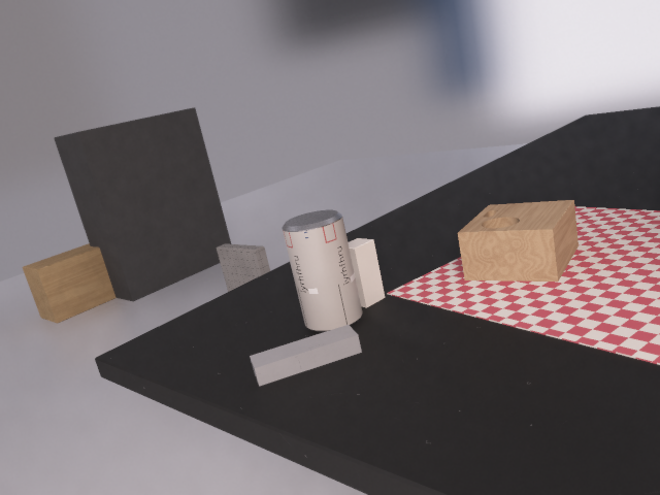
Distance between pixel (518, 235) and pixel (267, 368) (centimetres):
30.5
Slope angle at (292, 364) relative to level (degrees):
90
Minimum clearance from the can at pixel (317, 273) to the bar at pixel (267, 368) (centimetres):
2.9
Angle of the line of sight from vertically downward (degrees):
74
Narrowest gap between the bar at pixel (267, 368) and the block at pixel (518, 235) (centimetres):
17.4
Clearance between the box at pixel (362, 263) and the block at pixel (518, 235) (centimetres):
9.6
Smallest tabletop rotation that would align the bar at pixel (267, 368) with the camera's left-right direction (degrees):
17
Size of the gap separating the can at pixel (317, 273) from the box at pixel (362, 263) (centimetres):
0.8
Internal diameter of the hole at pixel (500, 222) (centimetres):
4.3
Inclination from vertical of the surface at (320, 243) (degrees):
0
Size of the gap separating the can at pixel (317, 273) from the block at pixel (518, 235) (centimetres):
13.1
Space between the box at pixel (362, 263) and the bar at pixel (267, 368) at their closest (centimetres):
8.1
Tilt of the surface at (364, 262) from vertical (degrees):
0
